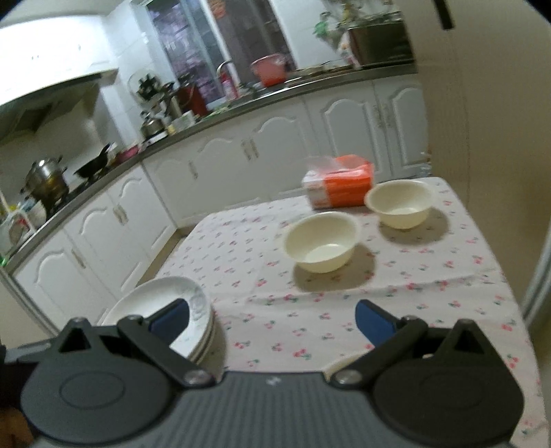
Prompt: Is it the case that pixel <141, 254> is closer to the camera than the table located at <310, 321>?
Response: No.

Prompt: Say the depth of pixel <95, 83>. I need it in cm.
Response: The camera is 121.7 centimeters from pixel <95, 83>.

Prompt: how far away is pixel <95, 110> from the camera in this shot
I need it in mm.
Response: 1425 millimeters, roughly.

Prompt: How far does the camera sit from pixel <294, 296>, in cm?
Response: The camera is 29.3 centimeters from pixel <294, 296>.

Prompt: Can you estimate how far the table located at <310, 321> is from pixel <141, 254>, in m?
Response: That's roughly 1.438 meters.

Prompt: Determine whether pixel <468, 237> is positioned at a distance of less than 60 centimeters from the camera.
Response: Yes.

